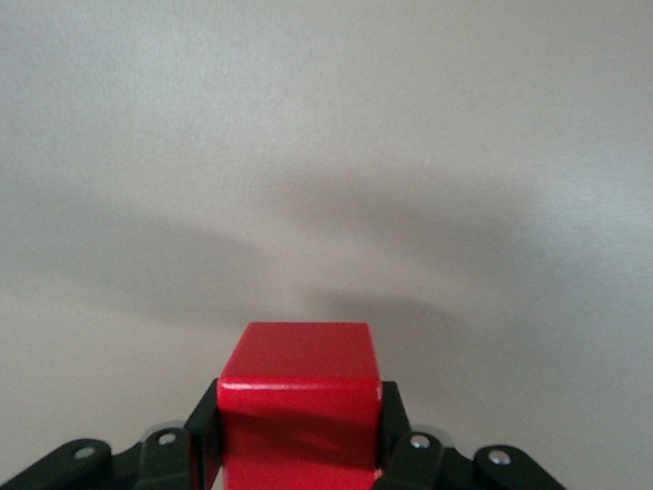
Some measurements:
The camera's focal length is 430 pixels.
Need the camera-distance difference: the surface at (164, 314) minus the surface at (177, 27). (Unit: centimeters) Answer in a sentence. That's about 3.5 cm.
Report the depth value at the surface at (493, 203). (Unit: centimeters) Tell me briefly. About 24.0 cm from the camera.
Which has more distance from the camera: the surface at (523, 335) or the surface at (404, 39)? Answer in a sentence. I think the surface at (523, 335).
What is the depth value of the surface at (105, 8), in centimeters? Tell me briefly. 22.2 cm, roughly.
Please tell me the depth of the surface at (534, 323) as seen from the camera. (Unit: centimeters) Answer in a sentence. The depth is 25.5 cm.
